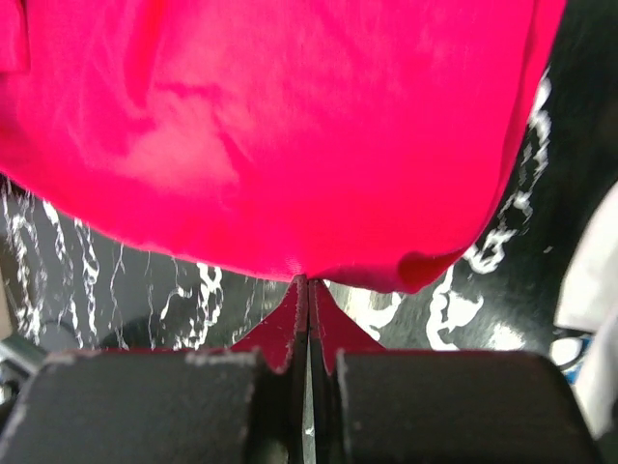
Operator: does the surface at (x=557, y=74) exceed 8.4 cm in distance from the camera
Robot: Yep
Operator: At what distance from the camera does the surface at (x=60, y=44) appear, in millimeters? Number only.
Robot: 302
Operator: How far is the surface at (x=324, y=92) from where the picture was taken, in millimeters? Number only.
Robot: 196
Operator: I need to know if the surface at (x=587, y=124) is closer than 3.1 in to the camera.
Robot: Nope
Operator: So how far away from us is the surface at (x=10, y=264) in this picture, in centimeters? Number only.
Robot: 45.0
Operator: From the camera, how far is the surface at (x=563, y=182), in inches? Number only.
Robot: 6.1
